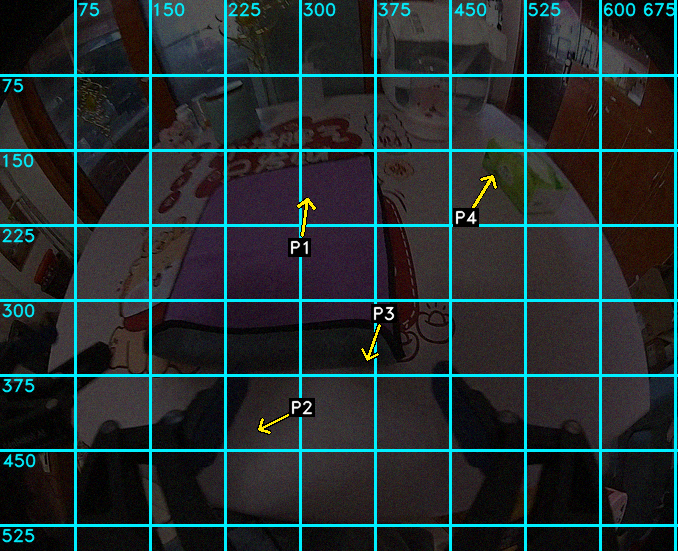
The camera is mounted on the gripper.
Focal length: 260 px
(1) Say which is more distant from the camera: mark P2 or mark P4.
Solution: Mark P4 is the farther one.
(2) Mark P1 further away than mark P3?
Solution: yes
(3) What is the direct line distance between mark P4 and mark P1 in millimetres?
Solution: They're about 324 millimeters apart.
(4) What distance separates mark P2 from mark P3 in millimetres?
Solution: Roughly 128 millimeters in a straight line.
